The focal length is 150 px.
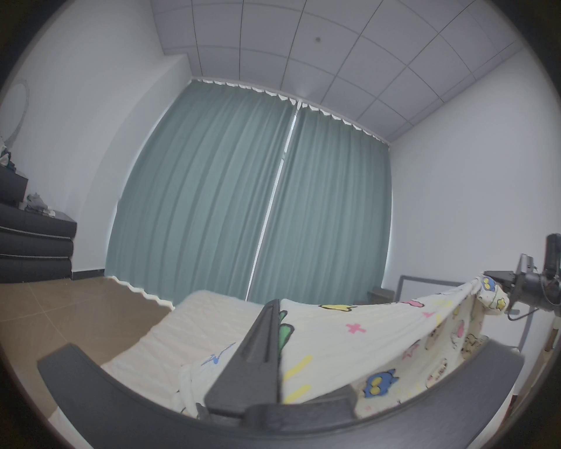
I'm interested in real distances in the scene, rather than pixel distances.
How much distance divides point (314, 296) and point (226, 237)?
3.499 feet

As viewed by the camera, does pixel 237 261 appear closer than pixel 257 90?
Yes

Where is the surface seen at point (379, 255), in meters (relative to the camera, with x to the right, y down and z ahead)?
(1.300, 0.398, 1.716)

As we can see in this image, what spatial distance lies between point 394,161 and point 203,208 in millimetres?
2694

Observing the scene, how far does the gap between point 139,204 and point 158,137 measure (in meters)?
0.852

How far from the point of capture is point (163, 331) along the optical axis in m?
0.427

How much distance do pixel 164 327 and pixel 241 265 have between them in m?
0.929

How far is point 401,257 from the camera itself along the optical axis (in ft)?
4.897

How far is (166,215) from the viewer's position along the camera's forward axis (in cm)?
130.7

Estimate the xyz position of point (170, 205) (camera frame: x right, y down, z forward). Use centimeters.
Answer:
(-109.9, -19.1, 132.7)

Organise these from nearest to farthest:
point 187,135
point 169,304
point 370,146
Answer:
point 169,304
point 187,135
point 370,146

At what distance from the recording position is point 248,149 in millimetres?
1551

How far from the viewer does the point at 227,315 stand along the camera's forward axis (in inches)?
30.28

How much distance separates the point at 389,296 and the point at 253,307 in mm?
1544

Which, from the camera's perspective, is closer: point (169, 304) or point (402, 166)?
point (169, 304)

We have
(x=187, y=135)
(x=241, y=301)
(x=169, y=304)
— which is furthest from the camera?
(x=187, y=135)

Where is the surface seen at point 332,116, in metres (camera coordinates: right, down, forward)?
(0.794, -1.604, 1.877)

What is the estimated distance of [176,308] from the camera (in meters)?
0.649

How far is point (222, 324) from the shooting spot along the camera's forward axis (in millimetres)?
660

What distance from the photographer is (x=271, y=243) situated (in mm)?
1467

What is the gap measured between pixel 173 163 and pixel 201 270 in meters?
1.185

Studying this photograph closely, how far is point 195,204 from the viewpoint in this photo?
1.377 meters

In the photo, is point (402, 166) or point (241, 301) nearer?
point (241, 301)
